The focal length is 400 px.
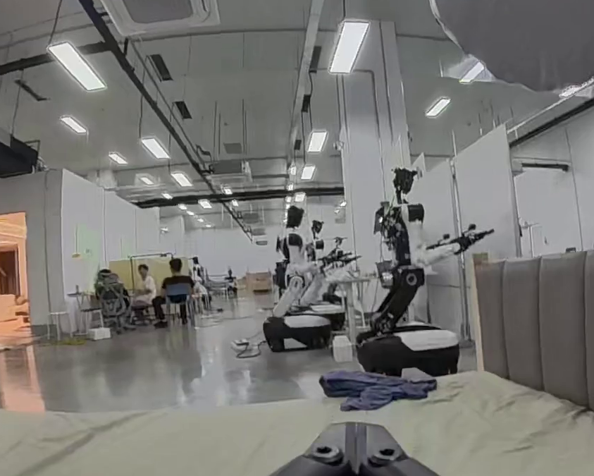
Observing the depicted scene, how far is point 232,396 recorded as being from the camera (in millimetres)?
2820

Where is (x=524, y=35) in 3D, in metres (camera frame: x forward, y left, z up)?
(1.068, -0.719, 0.684)

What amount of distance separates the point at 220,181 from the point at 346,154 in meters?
3.160

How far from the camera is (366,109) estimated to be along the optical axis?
6.819m

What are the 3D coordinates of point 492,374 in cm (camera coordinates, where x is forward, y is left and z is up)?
(105.8, -58.0, -41.1)

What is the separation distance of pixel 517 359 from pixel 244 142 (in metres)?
8.447

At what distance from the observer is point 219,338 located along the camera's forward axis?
5.557 meters

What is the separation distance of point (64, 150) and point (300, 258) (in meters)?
6.152

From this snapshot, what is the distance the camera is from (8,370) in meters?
3.833

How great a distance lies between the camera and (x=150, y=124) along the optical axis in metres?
7.935

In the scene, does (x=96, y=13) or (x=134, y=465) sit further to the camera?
(x=96, y=13)

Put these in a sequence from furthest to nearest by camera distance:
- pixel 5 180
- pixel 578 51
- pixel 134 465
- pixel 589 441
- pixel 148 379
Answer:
pixel 5 180 → pixel 148 379 → pixel 578 51 → pixel 134 465 → pixel 589 441

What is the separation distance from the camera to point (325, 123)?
25.211 feet

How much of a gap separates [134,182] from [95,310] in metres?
2.997

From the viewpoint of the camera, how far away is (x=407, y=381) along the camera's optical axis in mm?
1067

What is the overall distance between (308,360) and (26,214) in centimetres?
616.4

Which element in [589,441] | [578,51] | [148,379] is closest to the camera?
[589,441]

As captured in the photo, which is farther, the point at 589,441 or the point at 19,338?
the point at 19,338

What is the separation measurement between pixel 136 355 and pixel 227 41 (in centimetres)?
553.6

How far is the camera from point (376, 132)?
266.24 inches

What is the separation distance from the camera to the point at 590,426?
57.8 cm

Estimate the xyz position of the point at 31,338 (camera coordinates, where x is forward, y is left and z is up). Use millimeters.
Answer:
(6075, 4796, -1675)

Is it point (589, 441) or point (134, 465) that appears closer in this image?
point (589, 441)
